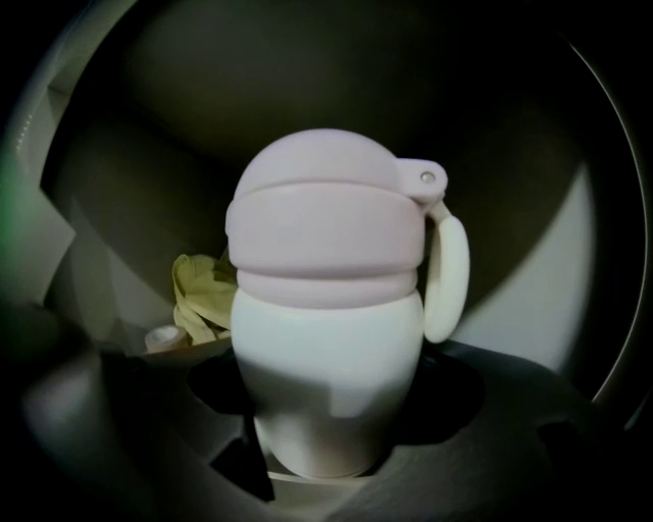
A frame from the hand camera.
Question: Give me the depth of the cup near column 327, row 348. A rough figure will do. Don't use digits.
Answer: four centimetres

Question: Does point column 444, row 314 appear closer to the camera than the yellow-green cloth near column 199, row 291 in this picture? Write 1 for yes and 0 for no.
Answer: 1

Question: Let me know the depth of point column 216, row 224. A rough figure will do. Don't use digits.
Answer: twenty-two centimetres

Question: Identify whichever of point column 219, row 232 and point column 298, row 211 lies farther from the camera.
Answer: point column 219, row 232

